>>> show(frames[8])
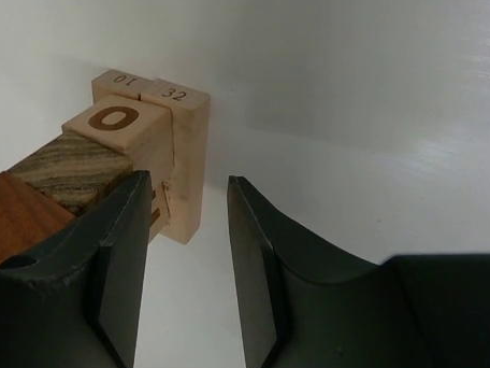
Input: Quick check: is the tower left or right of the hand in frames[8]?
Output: left
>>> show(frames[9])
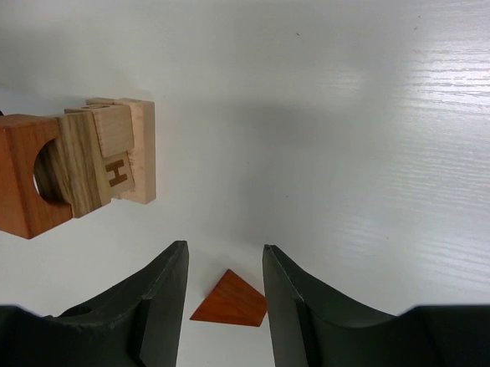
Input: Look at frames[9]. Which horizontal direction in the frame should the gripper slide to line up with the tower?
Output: left
